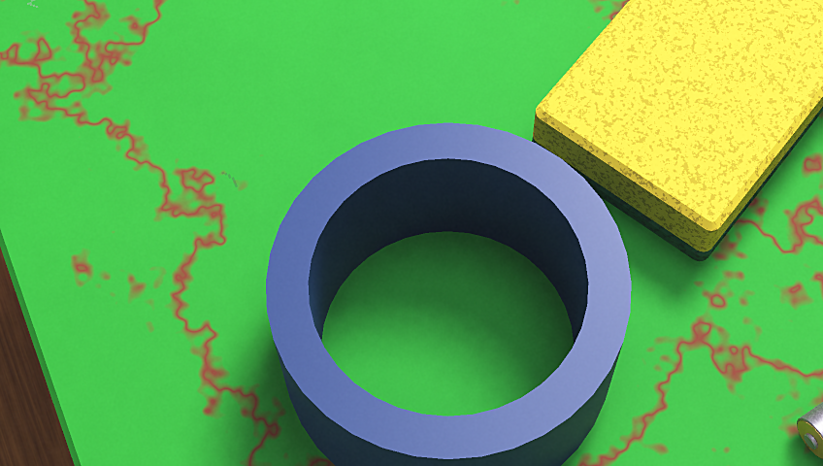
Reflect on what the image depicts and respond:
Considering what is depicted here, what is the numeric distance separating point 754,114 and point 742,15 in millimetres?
36

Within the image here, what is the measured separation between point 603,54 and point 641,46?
12 millimetres

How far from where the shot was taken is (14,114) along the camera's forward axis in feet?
1.579

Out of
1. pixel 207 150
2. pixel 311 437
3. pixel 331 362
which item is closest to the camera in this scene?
pixel 331 362

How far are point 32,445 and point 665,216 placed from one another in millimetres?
875

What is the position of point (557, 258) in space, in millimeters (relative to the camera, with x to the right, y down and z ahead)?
(43, 8, 434)

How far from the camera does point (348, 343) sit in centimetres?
44.5

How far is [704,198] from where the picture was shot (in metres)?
0.436

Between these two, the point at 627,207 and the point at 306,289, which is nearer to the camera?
the point at 306,289

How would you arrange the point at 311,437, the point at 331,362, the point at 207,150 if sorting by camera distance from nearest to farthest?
the point at 331,362
the point at 311,437
the point at 207,150

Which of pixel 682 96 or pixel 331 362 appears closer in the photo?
pixel 331 362

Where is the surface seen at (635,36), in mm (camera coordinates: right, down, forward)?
(70, -61, 461)

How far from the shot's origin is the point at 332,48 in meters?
0.490

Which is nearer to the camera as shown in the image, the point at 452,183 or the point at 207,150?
the point at 452,183

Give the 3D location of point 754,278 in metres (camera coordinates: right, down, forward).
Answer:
(0.105, 0.014, 0.452)

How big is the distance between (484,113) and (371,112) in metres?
0.037

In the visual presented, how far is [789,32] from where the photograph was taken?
1.510 ft

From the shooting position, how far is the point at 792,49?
18.01 inches

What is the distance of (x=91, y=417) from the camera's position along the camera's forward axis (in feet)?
1.432

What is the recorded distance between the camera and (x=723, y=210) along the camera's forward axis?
17.10 inches

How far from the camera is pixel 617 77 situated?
1.491 ft

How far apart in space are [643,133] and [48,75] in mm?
196
